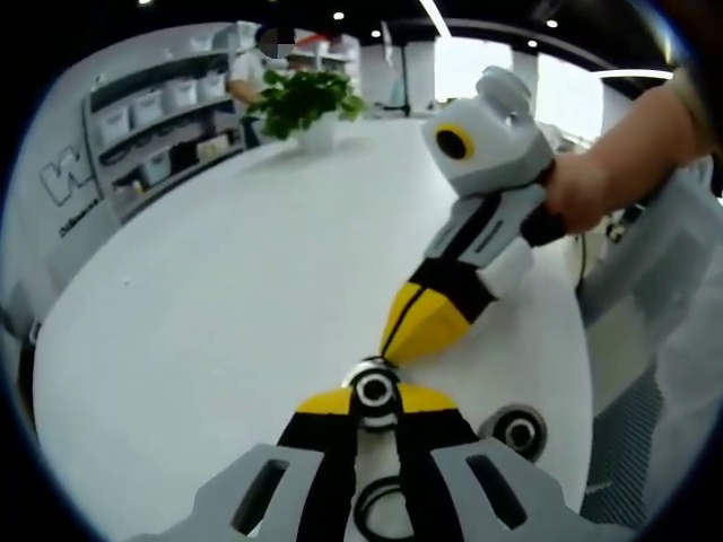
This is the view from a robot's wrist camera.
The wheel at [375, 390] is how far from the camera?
4.8 inches
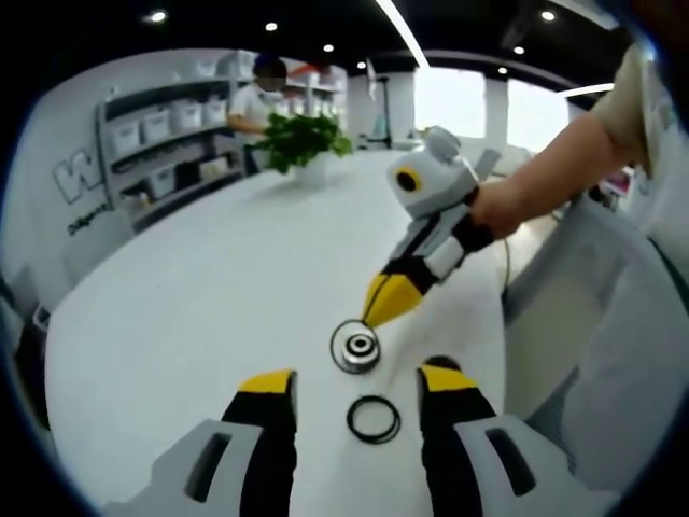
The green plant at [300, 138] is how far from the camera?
26.7 inches
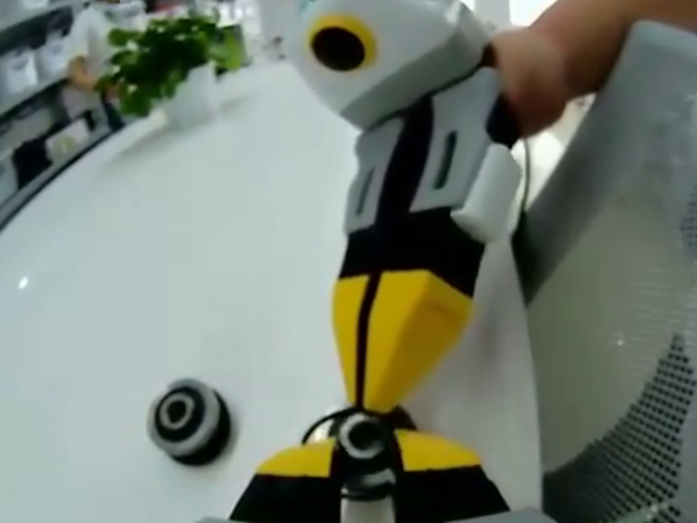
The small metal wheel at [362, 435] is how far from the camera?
4.8 inches
